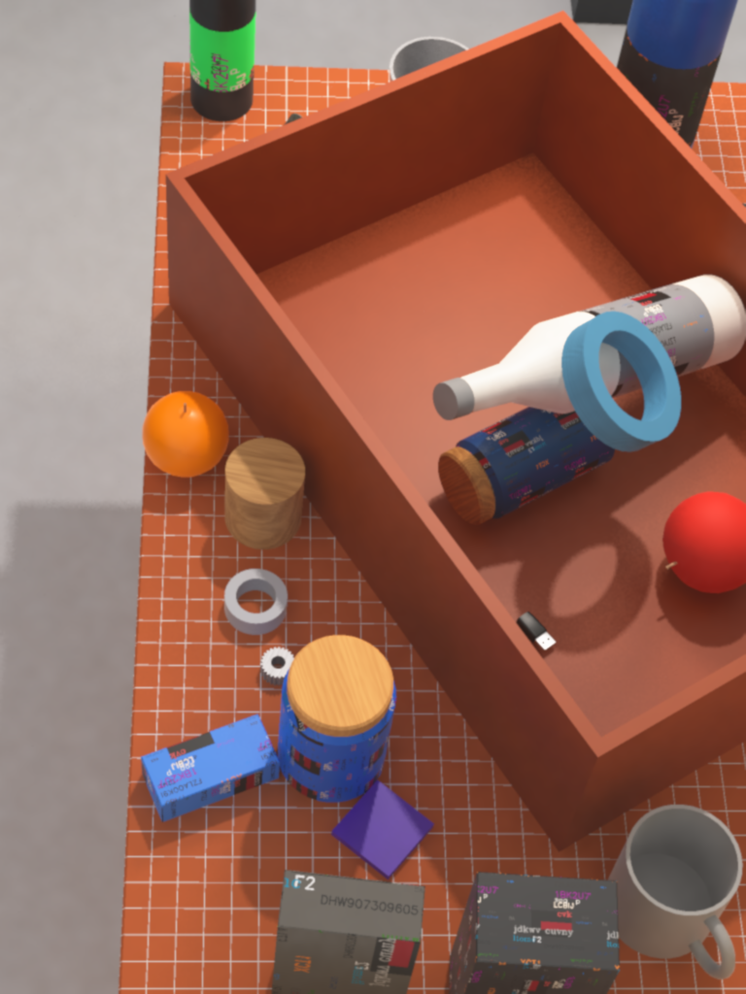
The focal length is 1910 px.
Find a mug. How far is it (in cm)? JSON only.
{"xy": [680, 878], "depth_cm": 143.3}
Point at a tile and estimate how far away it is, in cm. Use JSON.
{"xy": [382, 829], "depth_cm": 143.3}
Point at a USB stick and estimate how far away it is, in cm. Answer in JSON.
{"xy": [535, 631], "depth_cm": 152.7}
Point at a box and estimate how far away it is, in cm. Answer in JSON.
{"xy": [210, 767], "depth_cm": 142.4}
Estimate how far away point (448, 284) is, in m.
1.725
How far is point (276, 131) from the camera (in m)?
1.585
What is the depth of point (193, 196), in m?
1.540
